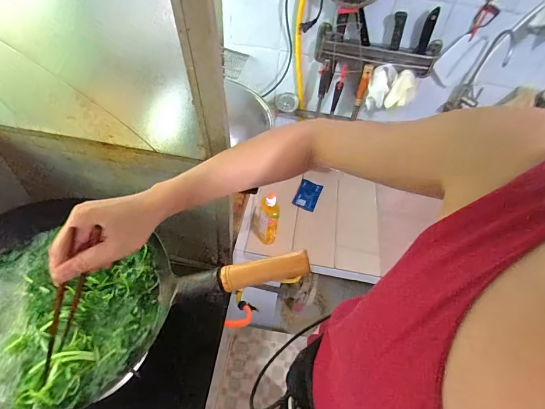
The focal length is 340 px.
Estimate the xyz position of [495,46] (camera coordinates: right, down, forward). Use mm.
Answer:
(590, -419, 907)

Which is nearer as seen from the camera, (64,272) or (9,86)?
(64,272)

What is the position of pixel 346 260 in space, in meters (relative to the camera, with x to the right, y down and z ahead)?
(0.254, 0.190, 1.172)

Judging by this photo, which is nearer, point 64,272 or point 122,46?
point 64,272

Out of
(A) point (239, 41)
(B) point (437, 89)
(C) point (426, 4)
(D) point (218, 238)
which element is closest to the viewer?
(D) point (218, 238)

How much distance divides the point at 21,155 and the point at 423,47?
99.6 centimetres

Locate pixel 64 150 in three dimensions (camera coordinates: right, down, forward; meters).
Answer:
(-0.359, -0.094, 0.593)

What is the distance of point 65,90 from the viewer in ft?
1.56

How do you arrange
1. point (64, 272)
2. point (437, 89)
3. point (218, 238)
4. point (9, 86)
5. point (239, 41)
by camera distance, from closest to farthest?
1. point (64, 272)
2. point (9, 86)
3. point (218, 238)
4. point (437, 89)
5. point (239, 41)

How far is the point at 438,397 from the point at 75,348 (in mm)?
450

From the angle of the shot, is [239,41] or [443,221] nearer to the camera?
[443,221]

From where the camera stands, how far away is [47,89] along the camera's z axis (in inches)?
18.84

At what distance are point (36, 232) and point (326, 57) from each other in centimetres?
84.8

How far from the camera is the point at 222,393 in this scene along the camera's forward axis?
1159 millimetres

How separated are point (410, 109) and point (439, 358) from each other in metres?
1.00

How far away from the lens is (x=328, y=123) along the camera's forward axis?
398mm

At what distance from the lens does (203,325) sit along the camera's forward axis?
61.8 centimetres

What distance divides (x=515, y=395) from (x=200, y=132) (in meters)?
0.45

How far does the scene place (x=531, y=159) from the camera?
21.1cm

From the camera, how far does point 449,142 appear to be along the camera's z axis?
27.6 centimetres

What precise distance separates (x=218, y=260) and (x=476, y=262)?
621 mm

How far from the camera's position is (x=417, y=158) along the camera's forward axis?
0.986 feet

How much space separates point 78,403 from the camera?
0.43 m
